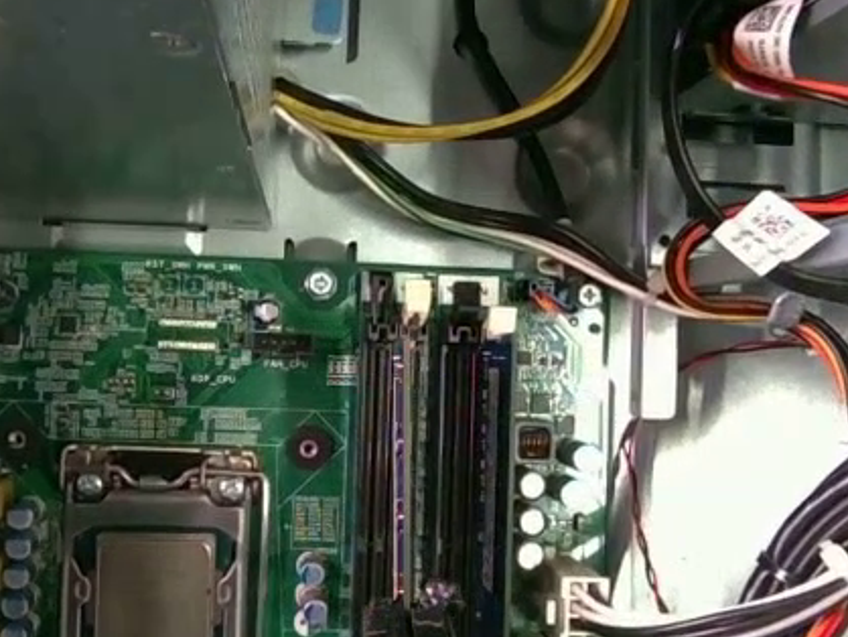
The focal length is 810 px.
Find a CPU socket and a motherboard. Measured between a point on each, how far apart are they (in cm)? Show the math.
CPU socket: at (155, 550), depth: about 20.3 cm
Motherboard: at (43, 500), depth: about 20.7 cm
Gap in the image plane: about 3.2 cm
Depth gap = 20.7 - 20.3 = 0.4 cm
Total distance = sqrt(gap in the image plane^2 + depth gap^2) = sqrt(3.2^2 + 0.4^2) = 3.2 cm
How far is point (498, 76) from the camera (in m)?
0.229
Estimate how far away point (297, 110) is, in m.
0.201
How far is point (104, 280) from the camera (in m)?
0.211
